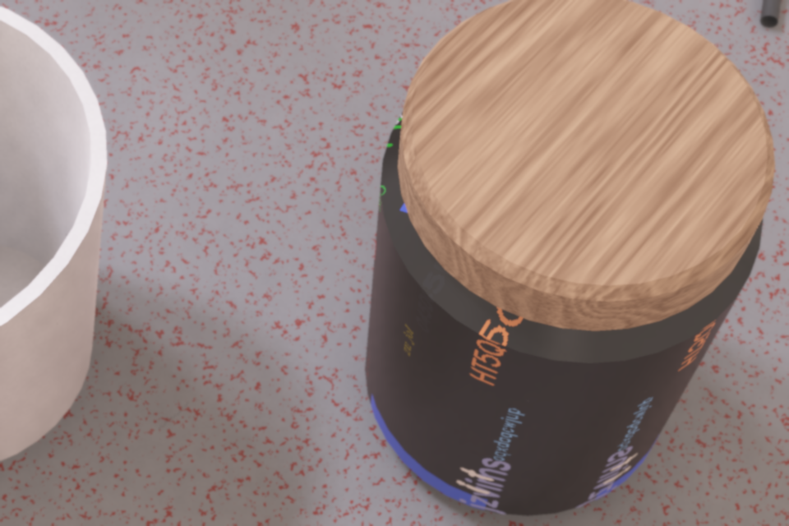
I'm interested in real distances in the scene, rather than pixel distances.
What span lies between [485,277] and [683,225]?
0.118ft

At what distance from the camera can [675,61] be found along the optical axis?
0.851ft

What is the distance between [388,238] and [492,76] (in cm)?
3.7

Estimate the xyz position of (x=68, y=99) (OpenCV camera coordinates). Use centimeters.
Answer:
(-6.8, -3.4, 28.7)

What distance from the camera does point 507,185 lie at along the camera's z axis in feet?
0.80

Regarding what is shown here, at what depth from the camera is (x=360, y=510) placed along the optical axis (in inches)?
12.74

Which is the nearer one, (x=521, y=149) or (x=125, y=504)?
(x=521, y=149)

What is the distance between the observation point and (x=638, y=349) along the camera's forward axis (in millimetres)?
249

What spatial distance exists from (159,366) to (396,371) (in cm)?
7.5

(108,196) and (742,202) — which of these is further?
(108,196)

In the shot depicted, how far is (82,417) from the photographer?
332 millimetres

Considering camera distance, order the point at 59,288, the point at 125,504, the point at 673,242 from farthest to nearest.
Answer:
1. the point at 125,504
2. the point at 59,288
3. the point at 673,242

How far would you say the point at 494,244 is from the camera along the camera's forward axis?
23.7 cm

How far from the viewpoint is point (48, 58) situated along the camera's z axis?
0.29m

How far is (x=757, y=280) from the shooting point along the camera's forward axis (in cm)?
36.2

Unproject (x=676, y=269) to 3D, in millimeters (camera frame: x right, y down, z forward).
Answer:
(49, 1, 236)

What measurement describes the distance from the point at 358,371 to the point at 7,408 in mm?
88
